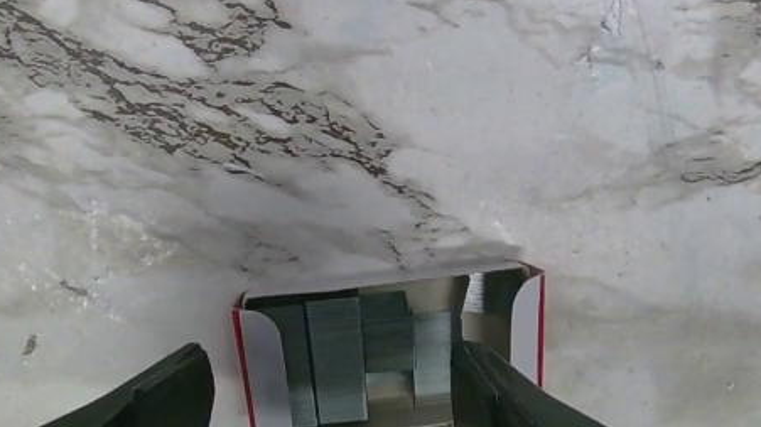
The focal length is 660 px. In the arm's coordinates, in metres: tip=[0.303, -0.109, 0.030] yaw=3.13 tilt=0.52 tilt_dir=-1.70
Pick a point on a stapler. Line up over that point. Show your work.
Stapler: pixel (388, 355)
Going straight down, the gripper lands at: (328, 334)
Offset right in the image ≈ 0.014 m
Offset up in the image ≈ -0.007 m
Image right, in the arm's axes = (cos(yaw), sin(yaw)) = (cos(3.13), sin(3.13)) = (-1.000, 0.012)
Image up, in the arm's axes = (-sin(yaw), cos(yaw)) = (-0.012, -1.000)
Move = offset right × image right + offset up × image up = 0.014 × (-1.000, 0.012) + (-0.007) × (-0.012, -1.000) = (-0.014, 0.007) m
Target = tip + move = (0.303, -0.109) + (-0.014, 0.007) = (0.289, -0.102) m
Length of the move = √((-0.014)² + 0.007²) = 0.016 m
Already lined up (within 0.02 m)? 0.016 < 0.02, so yes
